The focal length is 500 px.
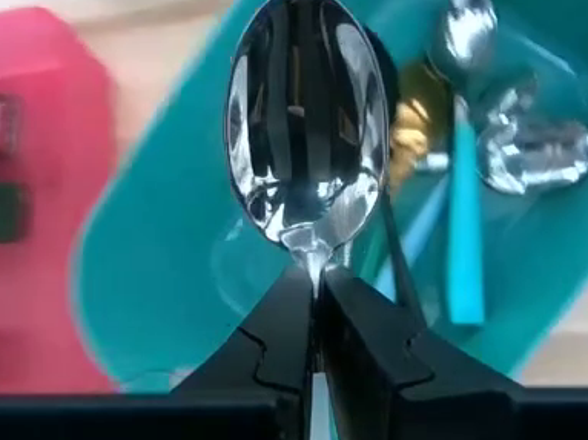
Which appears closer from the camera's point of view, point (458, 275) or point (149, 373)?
point (149, 373)

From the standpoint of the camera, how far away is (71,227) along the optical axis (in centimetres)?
34.2

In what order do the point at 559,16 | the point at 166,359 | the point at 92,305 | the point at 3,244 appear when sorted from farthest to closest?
the point at 3,244 → the point at 559,16 → the point at 166,359 → the point at 92,305

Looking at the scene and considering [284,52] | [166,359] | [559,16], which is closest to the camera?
[284,52]

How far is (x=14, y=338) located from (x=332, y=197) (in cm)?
33.2

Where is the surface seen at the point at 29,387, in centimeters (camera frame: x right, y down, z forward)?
(-18.6, 11.8, 34.7)

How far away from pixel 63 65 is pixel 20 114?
48 mm

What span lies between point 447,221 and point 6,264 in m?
0.301

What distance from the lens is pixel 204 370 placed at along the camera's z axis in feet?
0.209

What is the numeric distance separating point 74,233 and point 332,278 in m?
0.293

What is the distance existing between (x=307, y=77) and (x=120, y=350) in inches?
6.64

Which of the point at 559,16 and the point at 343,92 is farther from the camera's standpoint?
the point at 559,16

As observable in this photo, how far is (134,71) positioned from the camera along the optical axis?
33.6 centimetres

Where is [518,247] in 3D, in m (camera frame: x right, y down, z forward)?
(0.123, 0.015, 0.278)

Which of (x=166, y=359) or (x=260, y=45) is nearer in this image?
(x=260, y=45)

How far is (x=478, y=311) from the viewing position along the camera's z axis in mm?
271

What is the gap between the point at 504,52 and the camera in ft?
0.946

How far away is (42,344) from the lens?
345mm

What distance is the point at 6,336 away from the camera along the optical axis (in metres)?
0.350

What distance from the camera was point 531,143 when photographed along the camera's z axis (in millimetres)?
273

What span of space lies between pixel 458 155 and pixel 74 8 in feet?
0.918

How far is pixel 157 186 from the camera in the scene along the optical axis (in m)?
0.237

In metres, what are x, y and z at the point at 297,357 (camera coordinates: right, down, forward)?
(0.000, 0.018, 0.067)
